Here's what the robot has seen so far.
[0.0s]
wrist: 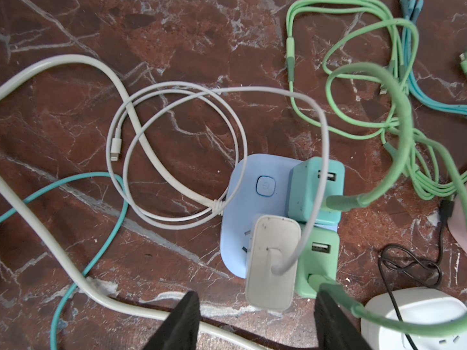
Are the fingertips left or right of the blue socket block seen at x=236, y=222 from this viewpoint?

right

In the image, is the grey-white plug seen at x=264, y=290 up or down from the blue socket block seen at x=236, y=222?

down

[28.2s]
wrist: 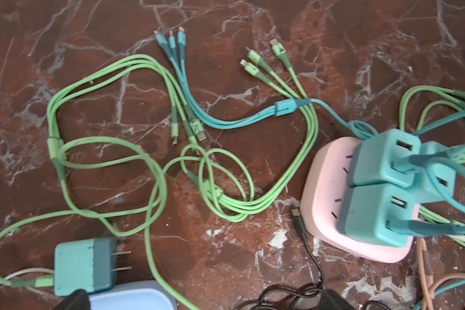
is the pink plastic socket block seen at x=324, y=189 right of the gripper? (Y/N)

Y.

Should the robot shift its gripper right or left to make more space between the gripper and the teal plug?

left

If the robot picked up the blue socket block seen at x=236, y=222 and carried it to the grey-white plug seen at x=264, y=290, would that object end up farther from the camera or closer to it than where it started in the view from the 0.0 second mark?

closer

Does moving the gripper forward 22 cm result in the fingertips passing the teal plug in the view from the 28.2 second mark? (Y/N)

Y.

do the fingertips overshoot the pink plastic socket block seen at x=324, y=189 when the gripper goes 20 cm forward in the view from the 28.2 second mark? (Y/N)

Y.

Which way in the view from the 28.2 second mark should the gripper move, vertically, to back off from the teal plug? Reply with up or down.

down

